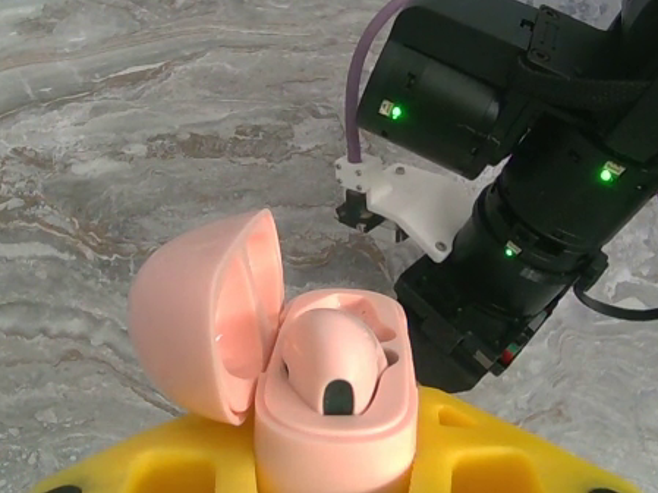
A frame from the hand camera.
**The spot at (290,96) closer than the spot at (192,347)? (Y/N)**
N.

**Determine whether the spot at (119,109) or the spot at (400,429) is closer to the camera.**
The spot at (400,429) is closer.

**So how far is the spot at (186,285) from the spot at (119,109)? A rough figure will do.**
My estimate is 0.41 m.

**Range to the spot at (579,128)? A rough figure will do.**
I'd say 0.21 m.

**Report the point-to-point distance between the spot at (399,110) and the spot at (192,347). A rough figure will do.**
Estimated: 0.18 m.

